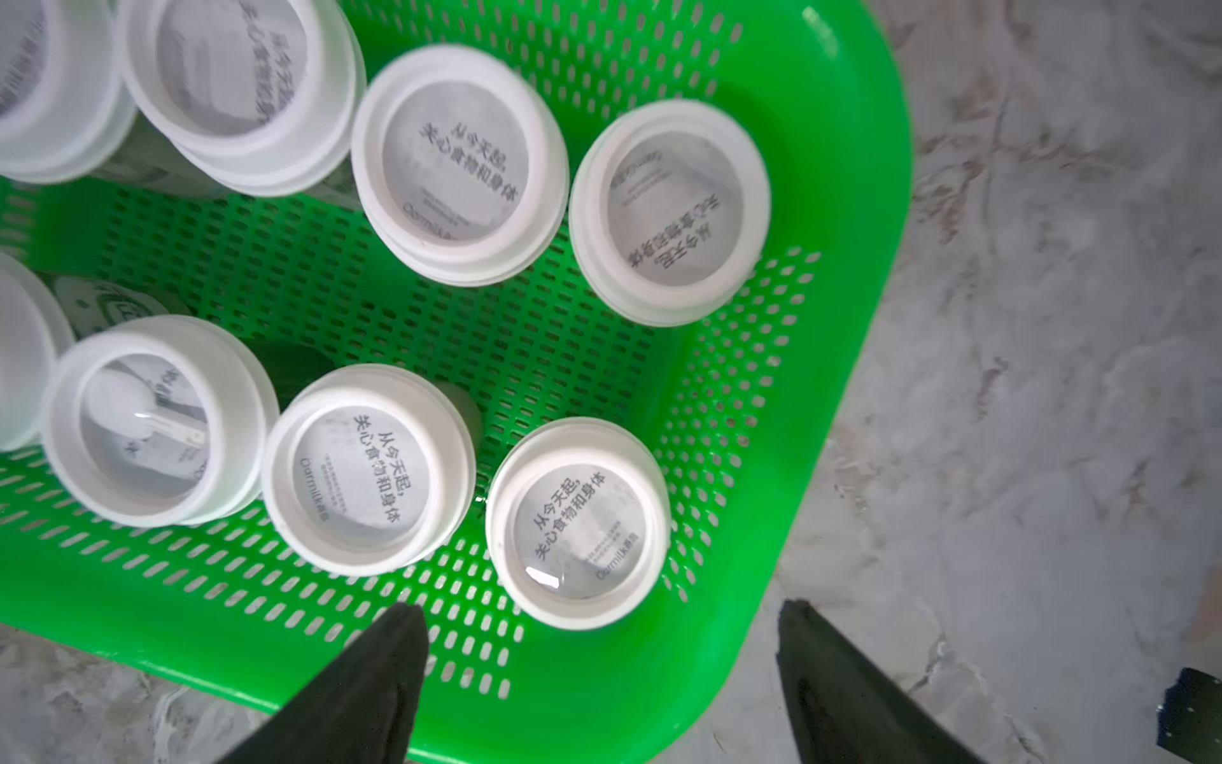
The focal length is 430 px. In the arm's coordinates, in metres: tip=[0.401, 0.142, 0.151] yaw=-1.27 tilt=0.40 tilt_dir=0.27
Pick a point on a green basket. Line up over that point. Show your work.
Green basket: pixel (205, 606)
Where the gripper would land: (602, 514)
Error right in the picture ≈ -0.136 m
Error up in the picture ≈ -0.026 m
Picture right, in the arm's axes = (cos(yaw), sin(yaw)) = (cos(-1.27), sin(-1.27)) = (0.296, -0.955)
Picture up, in the arm's axes = (-sin(yaw), cos(yaw)) = (0.955, 0.296)
Move = error right × picture right + error up × picture up = -0.136 × (0.296, -0.955) + (-0.026) × (0.955, 0.296) = (-0.065, 0.122) m
New position = tip + move = (0.401, 0.142) + (-0.065, 0.122) = (0.336, 0.264) m
Length of the move = √((-0.065)² + 0.122²) = 0.138 m
Lined up before moving (within 0.02 m)? 0.138 ≥ 0.02, so no
